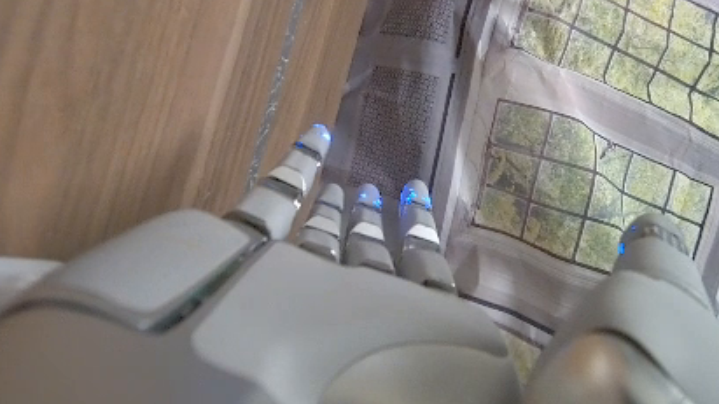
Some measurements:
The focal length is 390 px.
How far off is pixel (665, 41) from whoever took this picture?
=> 0.463 m
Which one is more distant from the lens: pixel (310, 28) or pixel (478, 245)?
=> pixel (478, 245)
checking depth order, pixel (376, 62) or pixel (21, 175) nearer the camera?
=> pixel (21, 175)
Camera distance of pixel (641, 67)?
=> 0.469 m
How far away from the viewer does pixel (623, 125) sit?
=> 0.469 m
